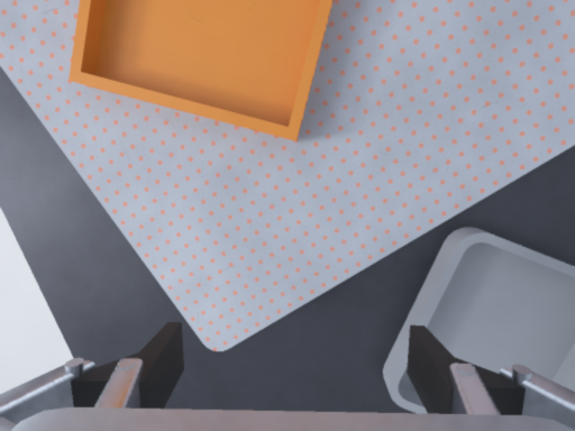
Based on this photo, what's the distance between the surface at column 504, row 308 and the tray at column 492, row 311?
0.7 centimeters
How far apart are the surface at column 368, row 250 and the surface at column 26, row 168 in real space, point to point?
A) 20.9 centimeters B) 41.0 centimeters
A) 20.9 centimeters
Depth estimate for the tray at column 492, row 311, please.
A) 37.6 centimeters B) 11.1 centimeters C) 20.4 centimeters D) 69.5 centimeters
C) 20.4 centimeters
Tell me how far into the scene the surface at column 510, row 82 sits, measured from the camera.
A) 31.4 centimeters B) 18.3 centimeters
B) 18.3 centimeters
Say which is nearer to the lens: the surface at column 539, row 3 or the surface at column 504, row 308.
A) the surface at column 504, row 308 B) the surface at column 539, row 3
B) the surface at column 539, row 3
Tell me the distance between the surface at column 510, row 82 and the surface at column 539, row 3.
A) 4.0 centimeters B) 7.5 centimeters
A) 4.0 centimeters
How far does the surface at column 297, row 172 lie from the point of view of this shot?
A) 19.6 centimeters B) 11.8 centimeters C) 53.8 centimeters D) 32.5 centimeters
A) 19.6 centimeters
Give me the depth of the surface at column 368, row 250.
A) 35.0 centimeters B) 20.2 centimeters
B) 20.2 centimeters
